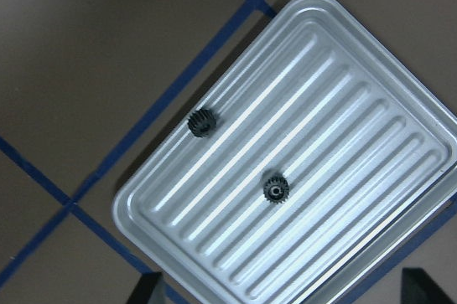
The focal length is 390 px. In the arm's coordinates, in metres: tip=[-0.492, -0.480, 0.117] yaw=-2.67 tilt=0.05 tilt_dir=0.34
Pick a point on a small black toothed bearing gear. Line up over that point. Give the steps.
Small black toothed bearing gear: at (202, 121)
Spot straight below the gripper: (275, 191)
Offset right in the picture ≈ -0.056 m
Offset up in the picture ≈ 0.057 m
Picture right, in the arm's axes = (cos(yaw), sin(yaw)) = (cos(-2.67), sin(-2.67)) = (-0.891, -0.454)
Picture up, in the arm's axes = (-sin(yaw), cos(yaw)) = (0.454, -0.891)
Move = offset right * picture right + offset up * picture up = -0.056 * (-0.891, -0.454) + 0.057 * (0.454, -0.891) = (0.076, -0.025) m
New position = tip + move = (-0.492, -0.480) + (0.076, -0.025) = (-0.416, -0.505) m
Distance to move = sqrt(0.076^2 + (-0.025)^2) = 0.080 m
Already lined up (within 0.02 m)? 0.080 >= 0.02, so no
